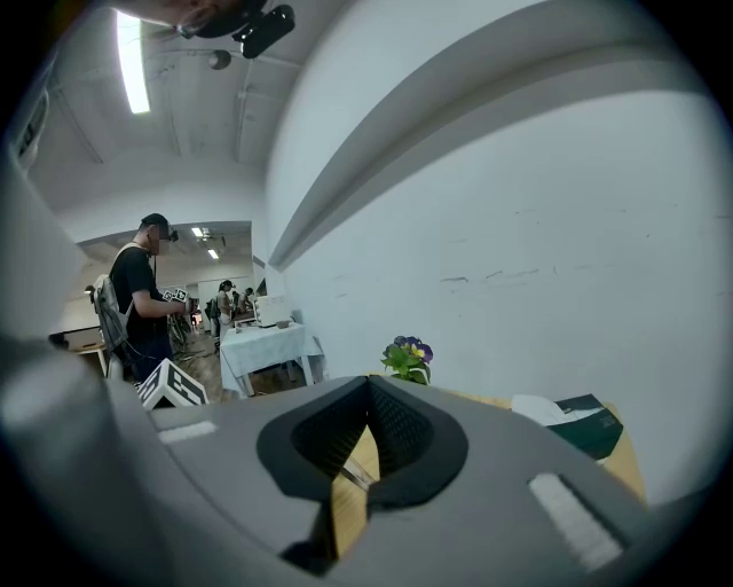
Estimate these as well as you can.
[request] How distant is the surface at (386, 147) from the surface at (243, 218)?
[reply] ~2.297 m
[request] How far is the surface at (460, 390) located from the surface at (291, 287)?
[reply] ~1.748 m
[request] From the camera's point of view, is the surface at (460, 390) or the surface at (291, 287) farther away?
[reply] The surface at (291, 287)
